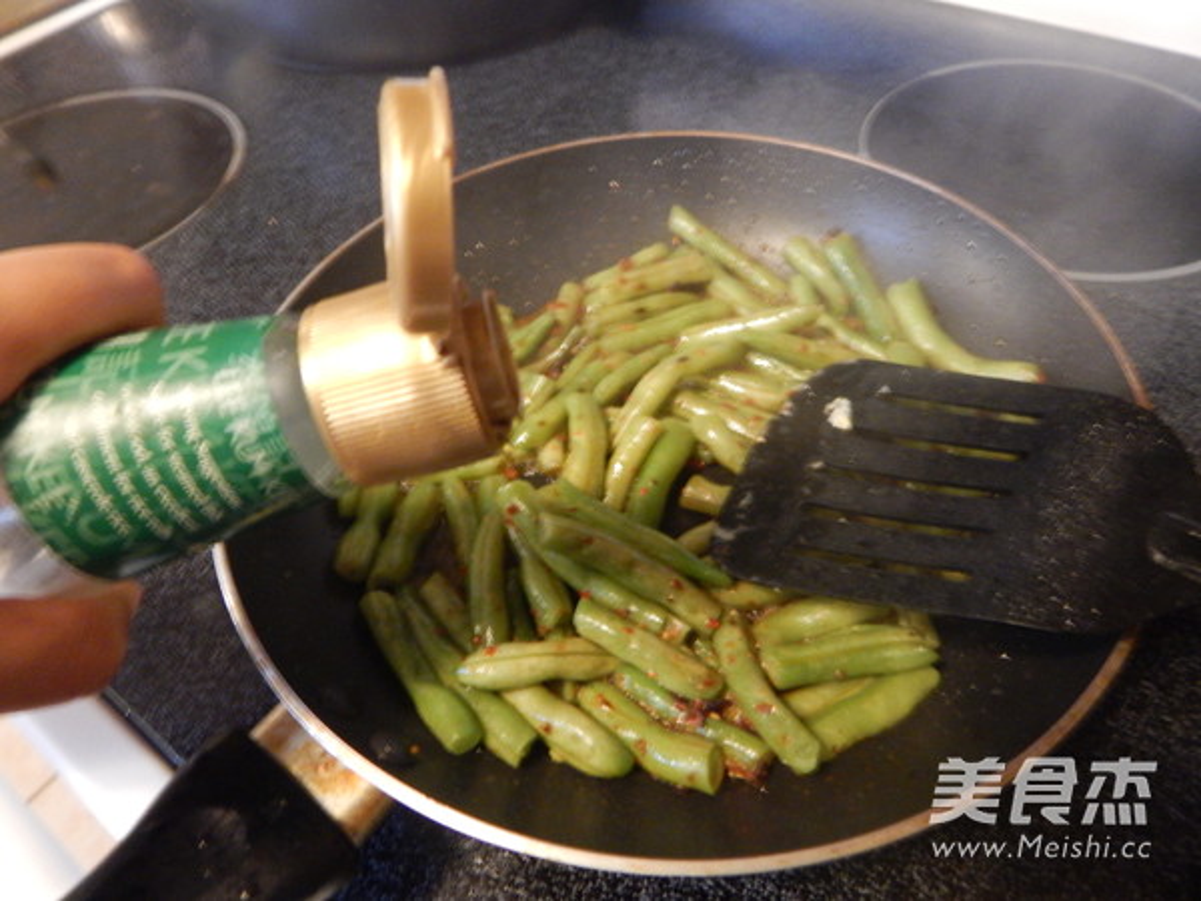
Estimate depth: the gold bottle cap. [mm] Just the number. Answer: 203
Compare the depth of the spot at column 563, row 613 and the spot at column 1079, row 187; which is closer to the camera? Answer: spot at column 563, row 613
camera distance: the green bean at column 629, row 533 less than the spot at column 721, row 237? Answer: yes
